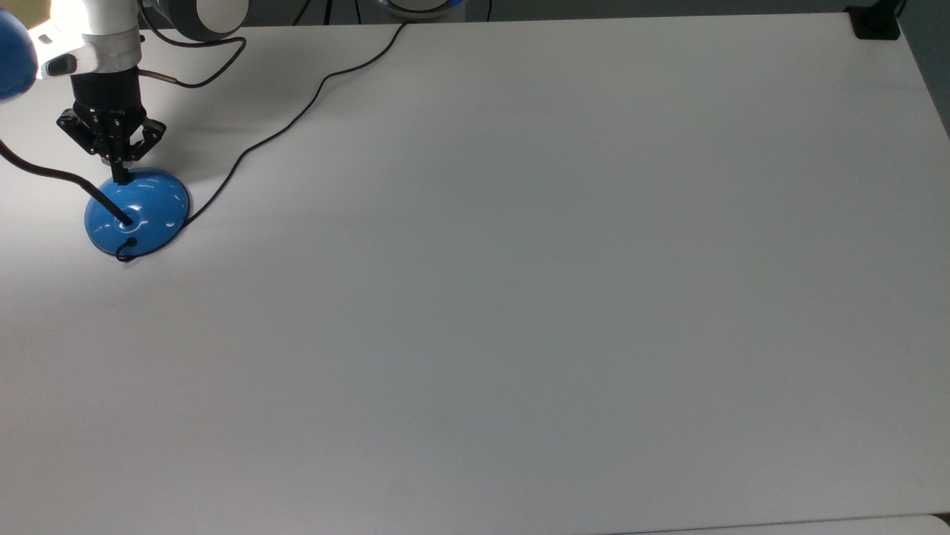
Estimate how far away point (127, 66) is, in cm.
77.7
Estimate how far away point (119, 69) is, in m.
0.771
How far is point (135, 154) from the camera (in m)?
0.873
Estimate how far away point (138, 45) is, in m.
0.786
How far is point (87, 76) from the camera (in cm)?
77.4
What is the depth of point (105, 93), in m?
0.785
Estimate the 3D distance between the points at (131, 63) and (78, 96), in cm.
7.9
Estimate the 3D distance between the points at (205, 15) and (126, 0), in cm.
10.2
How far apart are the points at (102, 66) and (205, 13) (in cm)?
14.7
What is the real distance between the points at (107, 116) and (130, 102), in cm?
4.6
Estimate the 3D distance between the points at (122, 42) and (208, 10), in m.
0.122
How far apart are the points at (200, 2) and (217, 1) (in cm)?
1.8
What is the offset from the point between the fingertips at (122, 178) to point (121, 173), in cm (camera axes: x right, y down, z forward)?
0.8, -0.4, -1.9
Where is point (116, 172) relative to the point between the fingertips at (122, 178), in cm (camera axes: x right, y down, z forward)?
0.2, -0.5, -2.1
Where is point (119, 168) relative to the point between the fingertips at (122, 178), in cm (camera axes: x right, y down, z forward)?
0.8, -1.1, -2.4
